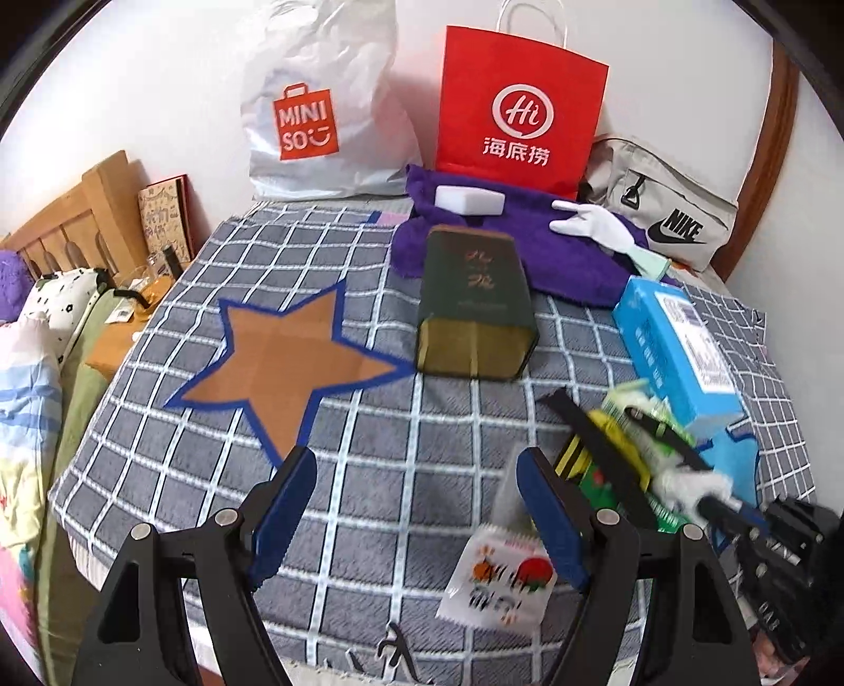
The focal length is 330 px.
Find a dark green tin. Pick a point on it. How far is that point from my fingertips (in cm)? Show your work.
Where the fingertips would meet: at (416, 451), depth ≈ 13.1 cm
Dark green tin: at (475, 306), depth ≈ 20.3 cm
Forward = object depth − fingertip depth = 20.3 − 13.1 = 7.2 cm
Right of the fingertips ≈ 3.8 cm
Down from the fingertips ≈ -7.3 cm
Distance = √(forward² + right² + down²) = √(7.2² + 3.8² + (-7.3)²) = 10.9 cm
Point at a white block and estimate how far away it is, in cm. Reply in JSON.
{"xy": [470, 201], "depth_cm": 34.7}
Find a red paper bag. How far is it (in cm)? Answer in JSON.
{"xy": [520, 106], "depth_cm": 31.7}
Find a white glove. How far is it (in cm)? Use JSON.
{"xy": [591, 222], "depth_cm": 35.8}
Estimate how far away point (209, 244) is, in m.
0.32
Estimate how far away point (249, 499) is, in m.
0.08
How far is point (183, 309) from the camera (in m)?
0.26
